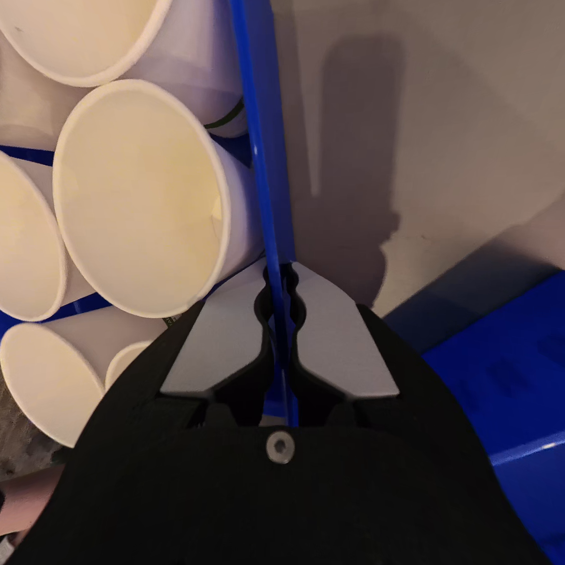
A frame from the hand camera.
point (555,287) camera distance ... 13.7 centimetres
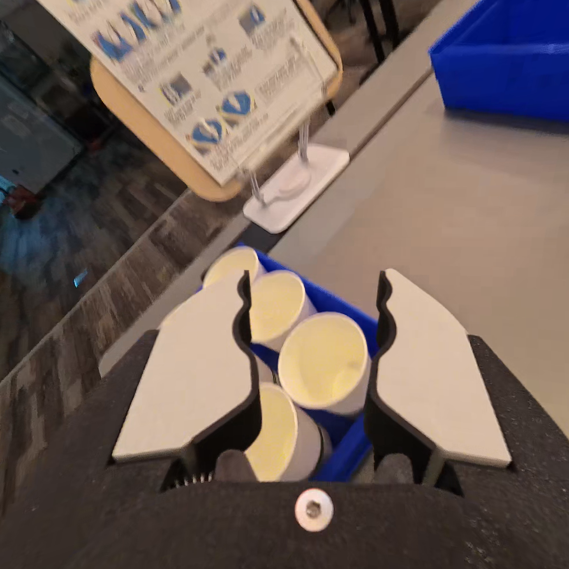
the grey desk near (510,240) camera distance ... 35.8 centimetres
